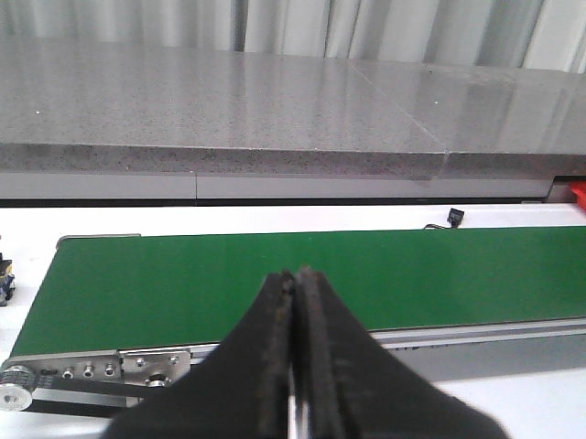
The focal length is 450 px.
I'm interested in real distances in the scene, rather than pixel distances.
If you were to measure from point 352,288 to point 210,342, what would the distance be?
143mm

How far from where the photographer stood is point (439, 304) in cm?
41.6

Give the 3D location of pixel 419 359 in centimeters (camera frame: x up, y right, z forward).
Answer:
(-15.9, 12.4, 44.6)

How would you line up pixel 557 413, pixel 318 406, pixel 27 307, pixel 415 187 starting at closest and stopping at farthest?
pixel 318 406 → pixel 557 413 → pixel 27 307 → pixel 415 187

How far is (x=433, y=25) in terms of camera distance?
4.160 ft

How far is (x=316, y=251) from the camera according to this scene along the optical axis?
0.47 meters

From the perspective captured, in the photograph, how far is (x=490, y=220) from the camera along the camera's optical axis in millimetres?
703

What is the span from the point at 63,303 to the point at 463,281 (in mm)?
367

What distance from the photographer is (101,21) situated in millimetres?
1109

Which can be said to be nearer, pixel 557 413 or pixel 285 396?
pixel 285 396

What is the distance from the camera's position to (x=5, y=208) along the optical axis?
608 millimetres

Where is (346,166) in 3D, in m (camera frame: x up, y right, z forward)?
(0.048, 0.078, 0.665)

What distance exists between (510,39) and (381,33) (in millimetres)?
395

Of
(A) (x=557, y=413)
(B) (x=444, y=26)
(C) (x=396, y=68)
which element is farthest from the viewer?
(B) (x=444, y=26)

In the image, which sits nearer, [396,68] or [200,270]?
[200,270]

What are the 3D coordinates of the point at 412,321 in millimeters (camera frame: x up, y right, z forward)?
(-107, 103, 393)

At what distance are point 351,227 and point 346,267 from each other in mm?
198

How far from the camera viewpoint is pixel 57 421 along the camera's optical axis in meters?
0.36

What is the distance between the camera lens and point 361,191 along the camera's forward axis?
0.71 meters

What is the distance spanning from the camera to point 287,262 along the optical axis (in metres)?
0.45

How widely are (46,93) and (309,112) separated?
43.5 cm

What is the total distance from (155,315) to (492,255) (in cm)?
35.3

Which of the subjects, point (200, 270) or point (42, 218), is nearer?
point (200, 270)
